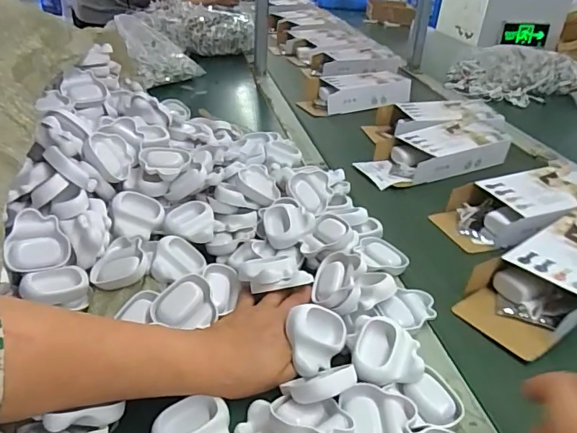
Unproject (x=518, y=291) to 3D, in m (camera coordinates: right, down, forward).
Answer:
(0.249, 0.081, 0.507)

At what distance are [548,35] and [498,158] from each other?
82.55 inches

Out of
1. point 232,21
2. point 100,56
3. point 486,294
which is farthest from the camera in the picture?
point 232,21

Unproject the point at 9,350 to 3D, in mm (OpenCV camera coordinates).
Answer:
(-185, 89, 311)

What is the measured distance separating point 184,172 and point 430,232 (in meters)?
0.343

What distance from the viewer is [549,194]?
628 millimetres

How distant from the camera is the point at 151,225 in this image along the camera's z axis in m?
0.557

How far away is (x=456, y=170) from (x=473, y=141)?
0.056 m

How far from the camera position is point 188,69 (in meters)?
1.131

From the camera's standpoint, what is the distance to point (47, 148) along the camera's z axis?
520mm

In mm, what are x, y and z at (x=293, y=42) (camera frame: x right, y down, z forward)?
(16, -507, 1358)

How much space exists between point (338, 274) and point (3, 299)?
300 mm

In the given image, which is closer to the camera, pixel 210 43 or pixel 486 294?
pixel 486 294

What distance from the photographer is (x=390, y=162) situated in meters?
0.801

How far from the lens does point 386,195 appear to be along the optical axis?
0.719 meters

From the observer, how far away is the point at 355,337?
1.468 ft

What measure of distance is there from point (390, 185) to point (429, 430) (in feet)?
1.399

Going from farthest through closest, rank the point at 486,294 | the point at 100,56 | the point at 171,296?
1. the point at 100,56
2. the point at 486,294
3. the point at 171,296

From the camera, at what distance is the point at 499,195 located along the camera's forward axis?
62.8cm

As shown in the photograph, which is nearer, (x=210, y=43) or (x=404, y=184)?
(x=404, y=184)

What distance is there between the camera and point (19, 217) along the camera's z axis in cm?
47.3

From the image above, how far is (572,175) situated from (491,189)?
0.133 meters

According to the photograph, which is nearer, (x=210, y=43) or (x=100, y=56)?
(x=100, y=56)
